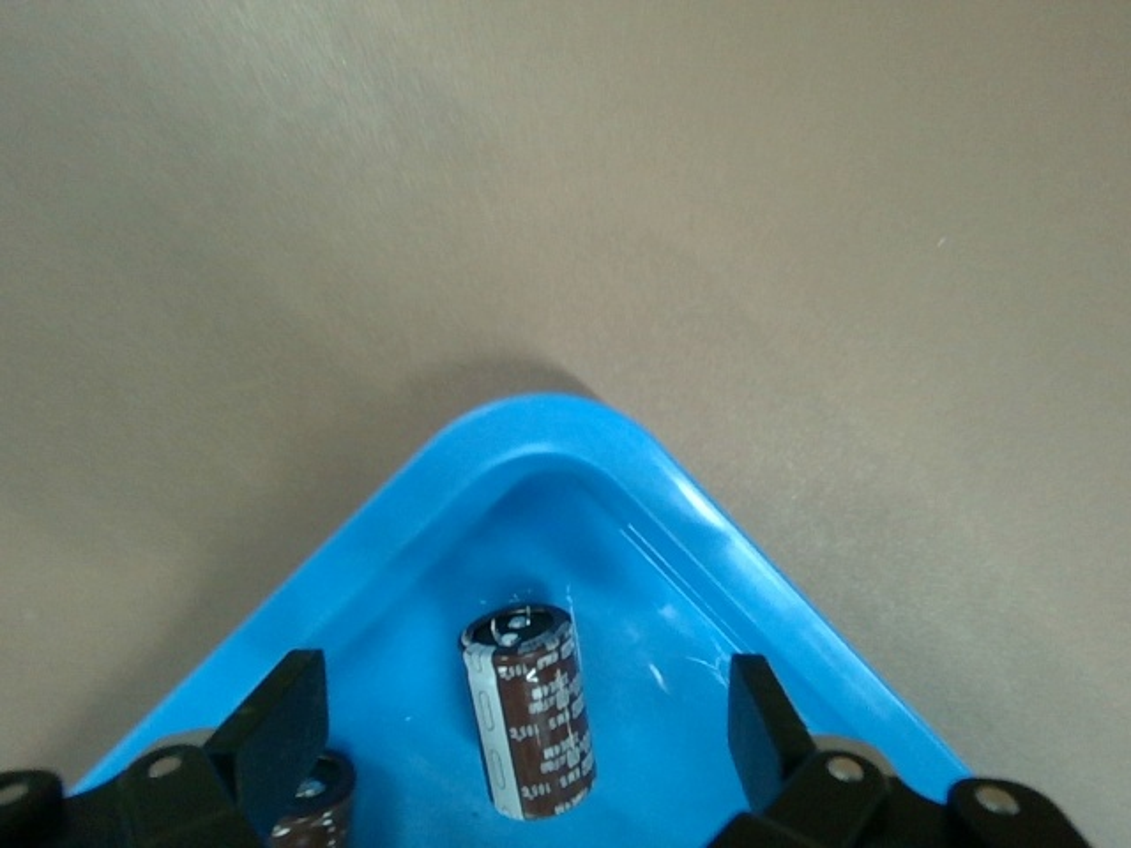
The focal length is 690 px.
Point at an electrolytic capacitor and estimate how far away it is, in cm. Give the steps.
Location: (529, 709)
Opposite edges: (476, 718), (585, 703)
Span in the image = √((585 - 476)² + (718 - 703)²) = 110 px
Real span ≈ 2.9 cm
Depth = focal length · real span / span in the image = 690 · 2.9 / 110 = 18.2 cm
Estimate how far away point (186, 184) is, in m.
0.17
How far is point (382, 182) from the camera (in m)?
0.17
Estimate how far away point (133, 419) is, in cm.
18.2
